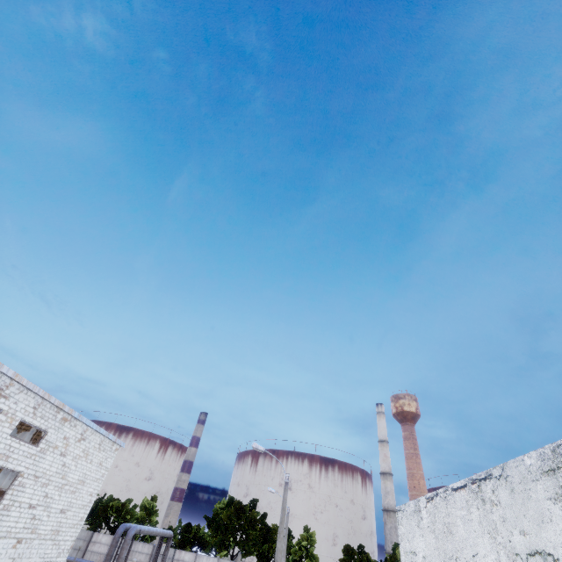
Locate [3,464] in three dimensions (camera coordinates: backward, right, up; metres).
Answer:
(-17.92, -17.67, -11.68)

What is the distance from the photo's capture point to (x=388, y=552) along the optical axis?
78.4m

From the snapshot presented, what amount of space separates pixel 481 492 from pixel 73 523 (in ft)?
106

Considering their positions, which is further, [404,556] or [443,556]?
[404,556]

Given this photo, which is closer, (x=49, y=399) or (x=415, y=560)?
(x=415, y=560)

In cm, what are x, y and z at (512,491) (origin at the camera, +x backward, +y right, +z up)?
(-641, 528, -480)

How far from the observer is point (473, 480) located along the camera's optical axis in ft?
25.7

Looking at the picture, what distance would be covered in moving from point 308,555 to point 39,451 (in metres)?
37.5

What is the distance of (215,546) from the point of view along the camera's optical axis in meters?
37.3

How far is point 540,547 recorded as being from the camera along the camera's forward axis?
18.2 feet

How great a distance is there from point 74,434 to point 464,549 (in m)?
27.5

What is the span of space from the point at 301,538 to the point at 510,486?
151ft

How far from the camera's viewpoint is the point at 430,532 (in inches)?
394

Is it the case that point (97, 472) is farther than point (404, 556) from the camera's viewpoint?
Yes

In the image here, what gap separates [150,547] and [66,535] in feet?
62.0

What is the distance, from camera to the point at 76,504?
24.2 metres

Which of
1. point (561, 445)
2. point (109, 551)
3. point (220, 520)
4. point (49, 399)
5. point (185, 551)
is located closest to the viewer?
point (561, 445)

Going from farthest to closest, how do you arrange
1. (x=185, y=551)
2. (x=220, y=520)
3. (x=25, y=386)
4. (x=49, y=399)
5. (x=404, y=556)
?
(x=220, y=520)
(x=185, y=551)
(x=49, y=399)
(x=25, y=386)
(x=404, y=556)

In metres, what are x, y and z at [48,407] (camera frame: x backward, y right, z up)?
(-20.72, -17.13, -9.29)

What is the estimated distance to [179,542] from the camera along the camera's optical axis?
38.3m

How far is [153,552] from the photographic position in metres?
36.4

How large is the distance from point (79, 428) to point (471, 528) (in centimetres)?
2804

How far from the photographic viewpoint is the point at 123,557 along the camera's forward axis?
79.2ft
